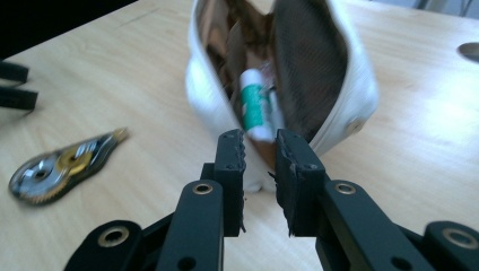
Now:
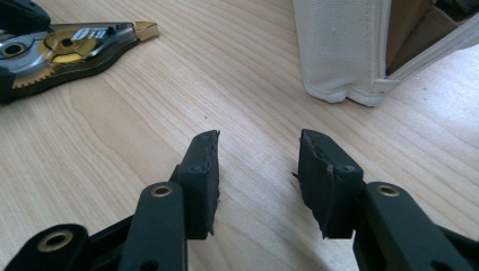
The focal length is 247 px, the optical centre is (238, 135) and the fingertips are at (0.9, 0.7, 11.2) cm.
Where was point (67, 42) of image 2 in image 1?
[73, 157]
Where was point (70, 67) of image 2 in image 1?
[79, 174]
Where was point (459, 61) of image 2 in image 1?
[343, 149]
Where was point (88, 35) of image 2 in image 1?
[86, 149]
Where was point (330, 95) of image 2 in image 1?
[251, 188]
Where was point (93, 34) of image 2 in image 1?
[88, 147]
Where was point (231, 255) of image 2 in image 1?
out of view
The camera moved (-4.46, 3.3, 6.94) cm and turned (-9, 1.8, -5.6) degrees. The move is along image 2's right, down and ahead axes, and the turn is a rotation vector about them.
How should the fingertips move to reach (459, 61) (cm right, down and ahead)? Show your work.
Same point in image 1: (343, 149)
Lens distortion: small
Without the rotation = (343, 149) rotated by (9, -1.8, 5.6) degrees = (334, 120)
Disparity in x = 334 - 459 = -125 px
Pixels from centre = 334 - 238 = 96 px
Depth = (focal length * move right - pixels from centre * move ahead) / disparity = (247 * (-4.46) - 96 * 6.94) / (-125) = (-1101.62 - 666.24) / (-125) = -1767.86 / (-125) = 14.1 cm
Right of the camera = (x - centre x) * depth / focal length = (459 - 238) * 14.1 / 247 = 12.6 cm
Down from the camera = (y - centre y) * depth / focal length = (61 - 135) * 14.1 / 247 = -4.2 cm
From the fingertips = (right, down, depth) - fingertips = (12.6, -4.2, 14.1) - (0.9, 0.7, 11.2) = (11.7, -4.9, 2.9) cm
Would closing now pinch that exact spot? no
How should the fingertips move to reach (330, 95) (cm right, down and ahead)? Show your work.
Same point in image 1: (251, 188)
Lens distortion: small
Without the rotation = (251, 188) rotated by (9, -1.8, 5.6) degrees = (240, 149)
Disparity in x = 240 - 330 = -90 px
Pixels from centre = 240 - 238 = 2 px
Depth = (focal length * move right - pixels from centre * move ahead) / disparity = (247 * (-4.46) - 2 * 6.94) / (-90) = (-1101.62 - 13.88) / (-90) = -1115.5 / (-90) = 12.4 cm
Right of the camera = (x - centre x) * depth / focal length = (330 - 238) * 12.4 / 247 = 4.6 cm
Down from the camera = (y - centre y) * depth / focal length = (95 - 135) * 12.4 / 247 = -2.0 cm
From the fingertips = (right, down, depth) - fingertips = (4.6, -2.0, 12.4) - (0.9, 0.7, 11.2) = (3.7, -2.7, 1.2) cm
Would closing now pinch that exact spot? no
